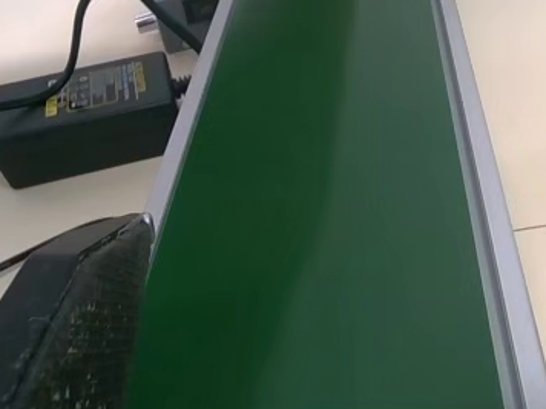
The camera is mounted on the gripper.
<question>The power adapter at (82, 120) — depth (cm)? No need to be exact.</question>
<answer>30cm.</answer>
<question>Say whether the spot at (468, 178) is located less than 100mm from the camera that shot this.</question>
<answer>nope</answer>
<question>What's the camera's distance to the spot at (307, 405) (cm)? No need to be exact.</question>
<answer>The depth is 11cm.</answer>
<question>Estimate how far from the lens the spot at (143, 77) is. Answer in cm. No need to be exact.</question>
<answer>I'd estimate 32cm.</answer>
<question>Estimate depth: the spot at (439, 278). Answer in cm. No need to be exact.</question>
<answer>I'd estimate 13cm.</answer>
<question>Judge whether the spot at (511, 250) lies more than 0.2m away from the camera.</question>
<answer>nope</answer>
